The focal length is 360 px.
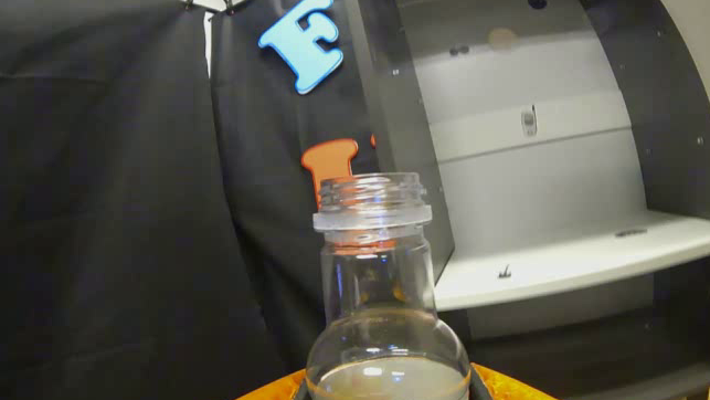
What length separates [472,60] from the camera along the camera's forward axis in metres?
0.566

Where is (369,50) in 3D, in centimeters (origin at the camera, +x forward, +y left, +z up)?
(32.6, -1.0, 17.1)

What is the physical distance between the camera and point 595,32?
0.470 m

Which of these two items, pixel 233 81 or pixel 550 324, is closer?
pixel 550 324

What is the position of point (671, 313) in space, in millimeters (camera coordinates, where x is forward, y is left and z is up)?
(358, -490, -201)

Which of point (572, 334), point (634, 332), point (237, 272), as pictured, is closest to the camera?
point (634, 332)

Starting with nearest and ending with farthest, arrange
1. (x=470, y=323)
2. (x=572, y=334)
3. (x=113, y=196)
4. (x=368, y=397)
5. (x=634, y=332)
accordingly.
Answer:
(x=368, y=397), (x=634, y=332), (x=572, y=334), (x=470, y=323), (x=113, y=196)

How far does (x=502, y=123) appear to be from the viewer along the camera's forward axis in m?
0.550

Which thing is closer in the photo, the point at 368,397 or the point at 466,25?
the point at 368,397

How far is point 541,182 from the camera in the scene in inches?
20.89

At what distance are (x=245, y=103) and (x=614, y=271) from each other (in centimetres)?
101.7

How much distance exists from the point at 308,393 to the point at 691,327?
0.531 m

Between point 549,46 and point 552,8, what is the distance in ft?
0.341

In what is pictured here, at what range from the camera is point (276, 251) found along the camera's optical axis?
3.064 feet

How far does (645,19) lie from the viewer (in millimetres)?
288

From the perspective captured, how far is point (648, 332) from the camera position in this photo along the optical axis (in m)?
0.362

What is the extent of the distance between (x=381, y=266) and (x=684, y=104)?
1.498 ft

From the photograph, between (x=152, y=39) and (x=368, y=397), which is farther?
(x=152, y=39)

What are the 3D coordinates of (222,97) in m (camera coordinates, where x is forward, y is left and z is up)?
(1.003, 0.418, 0.357)

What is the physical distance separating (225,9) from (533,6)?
107.3cm

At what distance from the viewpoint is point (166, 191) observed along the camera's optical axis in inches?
33.01

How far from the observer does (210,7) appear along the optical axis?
108.7 centimetres

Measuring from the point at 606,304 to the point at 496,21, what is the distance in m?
0.612
